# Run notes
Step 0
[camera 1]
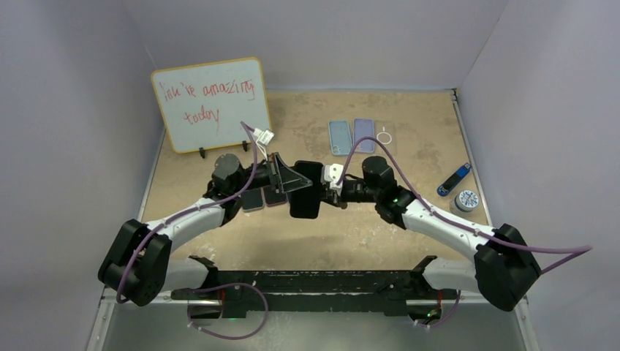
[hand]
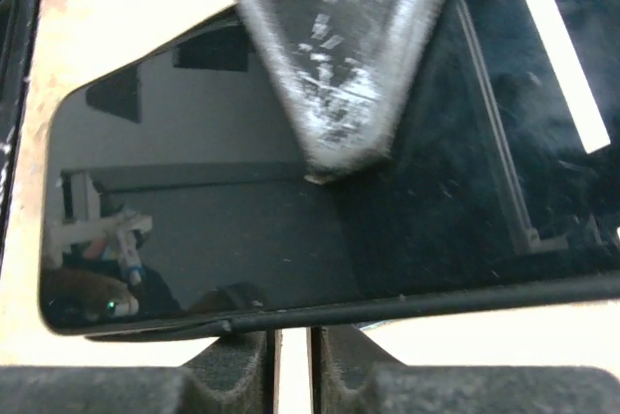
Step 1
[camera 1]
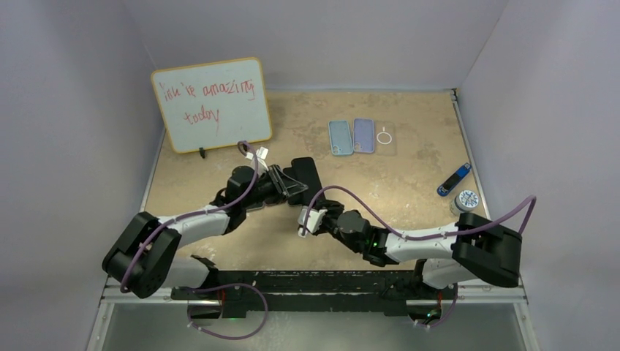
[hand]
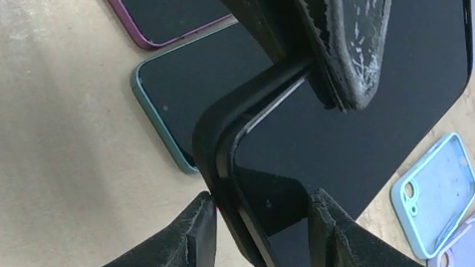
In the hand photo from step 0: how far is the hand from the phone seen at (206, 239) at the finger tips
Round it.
0.06 meters
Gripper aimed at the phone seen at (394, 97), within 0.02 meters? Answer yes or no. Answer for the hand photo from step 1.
No
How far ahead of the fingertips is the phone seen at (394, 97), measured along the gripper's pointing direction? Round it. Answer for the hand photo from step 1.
0.04 meters
